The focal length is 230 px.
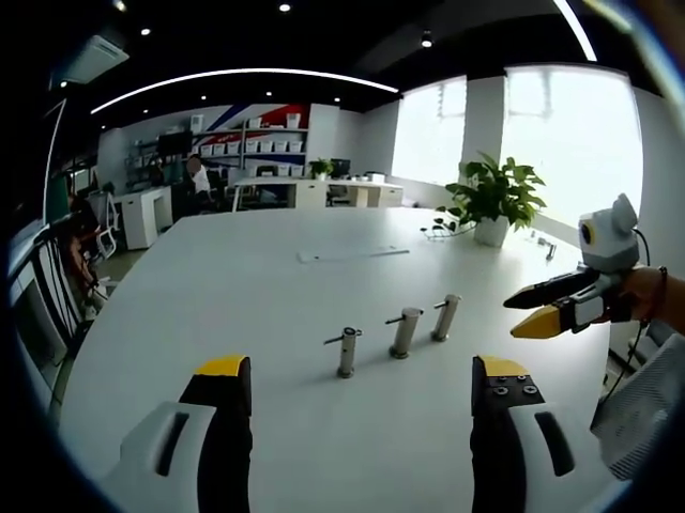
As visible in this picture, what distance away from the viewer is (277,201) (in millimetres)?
4616

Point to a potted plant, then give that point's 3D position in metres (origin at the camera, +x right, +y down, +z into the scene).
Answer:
(495,198), at (0.494, -0.220, 0.678)

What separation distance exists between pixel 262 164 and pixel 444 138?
3.892 meters

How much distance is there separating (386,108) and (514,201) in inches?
190.41

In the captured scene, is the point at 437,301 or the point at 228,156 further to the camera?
the point at 228,156

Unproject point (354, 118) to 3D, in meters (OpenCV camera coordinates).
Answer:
(-0.042, -3.752, 5.146)

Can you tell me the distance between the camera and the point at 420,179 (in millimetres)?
3653

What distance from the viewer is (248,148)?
167.76 inches

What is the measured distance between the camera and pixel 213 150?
12.971 feet

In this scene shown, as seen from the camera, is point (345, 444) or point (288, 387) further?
point (288, 387)

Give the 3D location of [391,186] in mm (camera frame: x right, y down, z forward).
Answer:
(542, -1145, 3374)

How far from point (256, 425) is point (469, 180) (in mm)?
970

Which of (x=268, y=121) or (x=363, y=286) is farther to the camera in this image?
(x=268, y=121)

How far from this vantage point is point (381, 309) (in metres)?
0.348

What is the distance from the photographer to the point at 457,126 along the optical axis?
8.929 ft

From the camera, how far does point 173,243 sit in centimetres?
51.1

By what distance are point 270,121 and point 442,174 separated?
4177 mm

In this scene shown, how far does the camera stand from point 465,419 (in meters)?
0.167
